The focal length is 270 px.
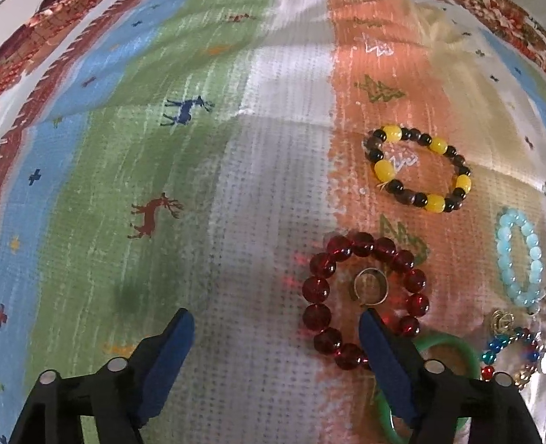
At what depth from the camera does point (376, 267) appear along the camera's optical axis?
0.437ft

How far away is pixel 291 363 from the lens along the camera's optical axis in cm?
11.3

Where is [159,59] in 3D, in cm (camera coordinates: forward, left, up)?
(19.4, 10.2, 15.0)

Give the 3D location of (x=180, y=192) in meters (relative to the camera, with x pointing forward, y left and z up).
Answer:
(0.145, 0.052, 0.018)

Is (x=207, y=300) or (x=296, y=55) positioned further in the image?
(x=296, y=55)

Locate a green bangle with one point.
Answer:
(452, 341)

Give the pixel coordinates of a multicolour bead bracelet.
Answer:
[506,342]

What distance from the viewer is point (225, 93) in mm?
174

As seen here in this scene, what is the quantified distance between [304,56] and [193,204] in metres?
0.157

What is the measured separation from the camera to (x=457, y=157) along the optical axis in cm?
16.3

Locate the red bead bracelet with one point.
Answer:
(362,301)

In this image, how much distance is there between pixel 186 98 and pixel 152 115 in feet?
0.091

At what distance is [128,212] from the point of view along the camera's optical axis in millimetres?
140

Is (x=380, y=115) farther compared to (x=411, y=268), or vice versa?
(x=380, y=115)

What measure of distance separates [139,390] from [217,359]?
5.9cm

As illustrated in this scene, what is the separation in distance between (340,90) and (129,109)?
0.161 m

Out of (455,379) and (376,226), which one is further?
(376,226)

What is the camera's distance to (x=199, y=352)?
11.3cm

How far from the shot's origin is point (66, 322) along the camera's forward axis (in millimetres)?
114

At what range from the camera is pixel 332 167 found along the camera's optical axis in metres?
0.155
